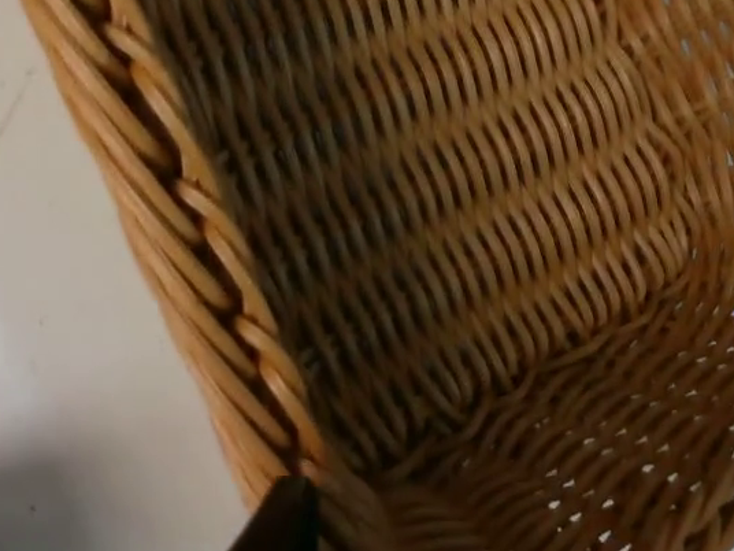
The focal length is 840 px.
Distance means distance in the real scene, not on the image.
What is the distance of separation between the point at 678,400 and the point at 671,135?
0.090m

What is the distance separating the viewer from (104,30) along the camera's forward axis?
132 millimetres

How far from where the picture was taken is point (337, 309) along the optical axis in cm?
20.8

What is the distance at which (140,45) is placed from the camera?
133 mm

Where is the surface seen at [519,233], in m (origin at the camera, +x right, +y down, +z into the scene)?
(0.043, -0.012, 0.235)

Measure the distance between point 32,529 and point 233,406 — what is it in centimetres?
7.4

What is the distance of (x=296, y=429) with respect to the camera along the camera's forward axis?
5.22 inches

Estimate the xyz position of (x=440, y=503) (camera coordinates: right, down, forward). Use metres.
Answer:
(0.017, 0.053, 0.193)

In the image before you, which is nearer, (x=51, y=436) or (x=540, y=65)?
(x=51, y=436)

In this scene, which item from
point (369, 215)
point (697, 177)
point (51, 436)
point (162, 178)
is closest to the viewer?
point (162, 178)

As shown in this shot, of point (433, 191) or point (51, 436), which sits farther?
point (433, 191)

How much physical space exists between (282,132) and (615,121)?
4.12 inches

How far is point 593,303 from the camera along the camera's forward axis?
0.241m

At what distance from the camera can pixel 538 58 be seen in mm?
245

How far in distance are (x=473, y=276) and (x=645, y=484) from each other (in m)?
0.071

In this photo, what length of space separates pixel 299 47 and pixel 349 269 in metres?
0.057

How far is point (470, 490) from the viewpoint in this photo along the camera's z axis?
0.641 feet

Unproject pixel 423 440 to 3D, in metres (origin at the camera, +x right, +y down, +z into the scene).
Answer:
(0.014, 0.042, 0.213)

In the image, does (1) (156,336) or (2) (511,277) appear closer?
(1) (156,336)

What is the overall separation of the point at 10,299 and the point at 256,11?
0.299ft

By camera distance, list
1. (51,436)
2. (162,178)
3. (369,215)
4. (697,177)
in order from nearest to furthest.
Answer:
(162,178), (51,436), (369,215), (697,177)

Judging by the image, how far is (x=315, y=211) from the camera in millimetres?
210

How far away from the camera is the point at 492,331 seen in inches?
8.95
